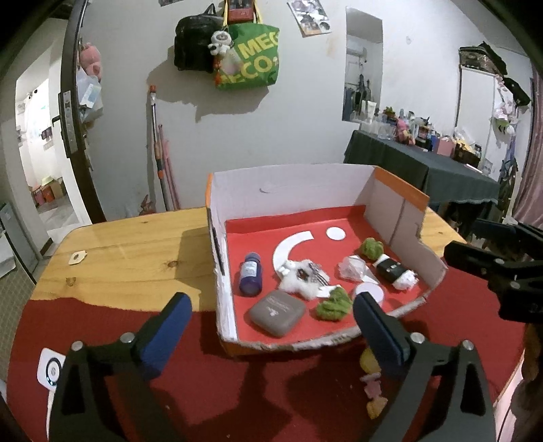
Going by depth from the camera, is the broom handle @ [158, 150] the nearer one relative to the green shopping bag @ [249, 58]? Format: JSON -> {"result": false}
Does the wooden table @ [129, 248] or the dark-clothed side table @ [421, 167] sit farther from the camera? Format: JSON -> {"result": "dark-clothed side table"}
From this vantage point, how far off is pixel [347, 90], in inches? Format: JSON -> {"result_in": 40.6}
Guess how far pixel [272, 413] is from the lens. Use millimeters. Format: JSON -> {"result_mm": 135}
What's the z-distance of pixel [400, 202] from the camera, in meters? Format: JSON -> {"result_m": 0.273}
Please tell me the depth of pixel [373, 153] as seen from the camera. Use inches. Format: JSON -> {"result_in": 40.0}
